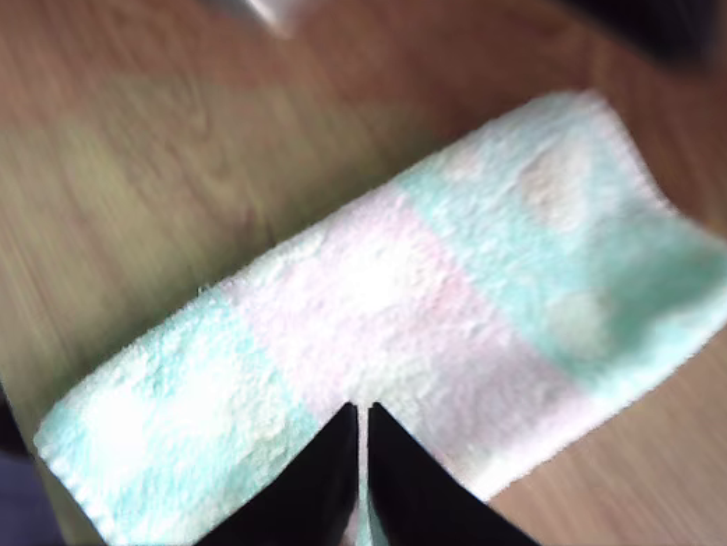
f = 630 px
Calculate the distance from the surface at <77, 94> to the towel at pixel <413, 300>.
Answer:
17.5 centimetres.
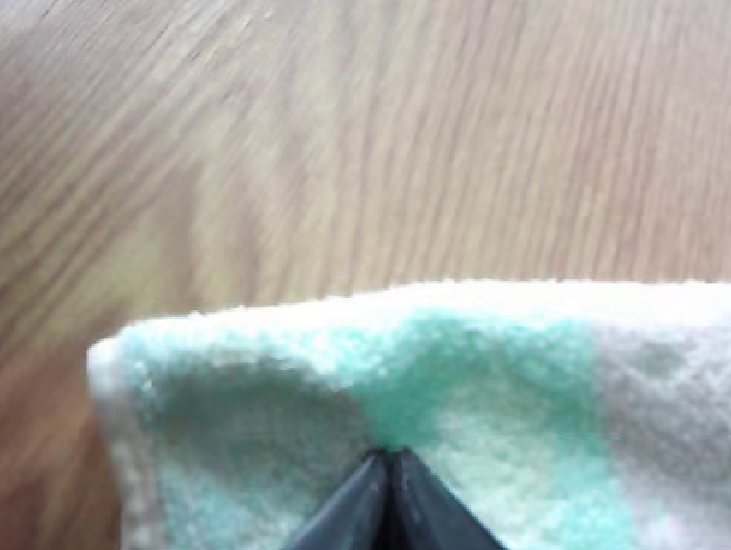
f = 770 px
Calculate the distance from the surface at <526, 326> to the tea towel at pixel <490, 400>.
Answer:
1.5 centimetres.
